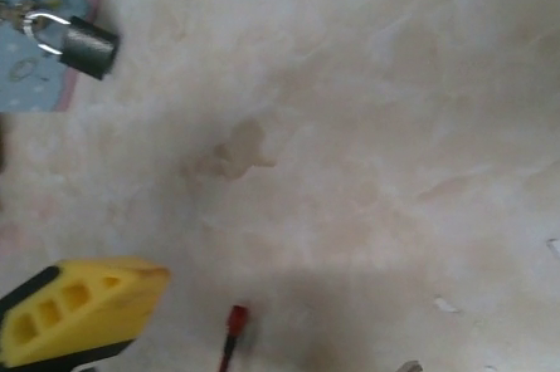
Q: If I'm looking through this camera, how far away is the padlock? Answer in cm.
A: 30.6 cm.
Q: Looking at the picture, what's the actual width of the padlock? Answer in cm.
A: 3.0 cm.
